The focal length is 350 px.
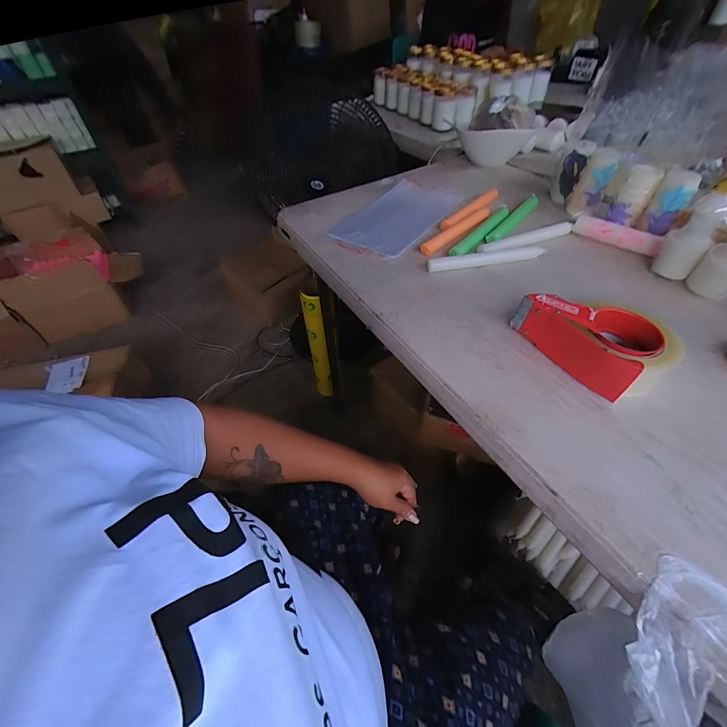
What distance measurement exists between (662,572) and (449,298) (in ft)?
1.26

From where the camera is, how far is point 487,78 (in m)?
1.01

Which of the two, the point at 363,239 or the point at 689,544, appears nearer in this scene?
the point at 689,544

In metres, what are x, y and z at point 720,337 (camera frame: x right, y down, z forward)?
(0.489, -0.035, 0.474)

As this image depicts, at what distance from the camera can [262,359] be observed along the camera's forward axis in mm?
1503

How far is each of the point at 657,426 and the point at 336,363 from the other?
938mm

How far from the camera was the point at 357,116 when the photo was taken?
0.90 m

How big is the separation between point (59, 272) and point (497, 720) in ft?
6.37

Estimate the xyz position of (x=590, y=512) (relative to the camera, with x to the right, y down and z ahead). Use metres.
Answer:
(0.215, 0.141, 0.328)

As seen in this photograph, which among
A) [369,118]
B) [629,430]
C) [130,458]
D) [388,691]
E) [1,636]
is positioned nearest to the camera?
[1,636]

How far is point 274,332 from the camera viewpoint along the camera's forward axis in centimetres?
163.4

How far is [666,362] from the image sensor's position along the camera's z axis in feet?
1.26

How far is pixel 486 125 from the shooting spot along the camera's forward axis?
0.79 meters

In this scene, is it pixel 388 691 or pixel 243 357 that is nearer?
pixel 388 691

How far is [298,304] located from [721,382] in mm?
1417

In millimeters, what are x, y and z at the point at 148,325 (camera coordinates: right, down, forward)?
(-999, -177, 1611)

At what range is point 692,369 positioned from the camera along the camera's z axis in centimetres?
44.2

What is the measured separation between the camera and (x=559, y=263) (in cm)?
58.8

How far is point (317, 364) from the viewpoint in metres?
1.23

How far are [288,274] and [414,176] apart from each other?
0.80 meters

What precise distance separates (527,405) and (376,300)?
0.26 m

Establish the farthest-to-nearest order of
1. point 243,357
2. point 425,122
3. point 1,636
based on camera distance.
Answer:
point 243,357 > point 425,122 > point 1,636

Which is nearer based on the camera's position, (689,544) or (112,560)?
(112,560)
